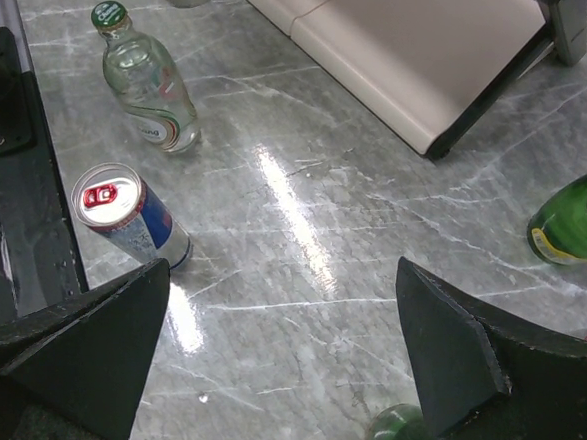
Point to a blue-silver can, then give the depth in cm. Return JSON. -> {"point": [127, 217], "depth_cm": 28}
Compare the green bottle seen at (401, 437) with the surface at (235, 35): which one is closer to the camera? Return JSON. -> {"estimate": "green bottle seen at (401, 437)"}
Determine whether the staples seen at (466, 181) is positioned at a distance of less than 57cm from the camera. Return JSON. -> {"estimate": null}
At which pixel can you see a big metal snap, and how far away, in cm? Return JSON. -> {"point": null, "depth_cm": null}
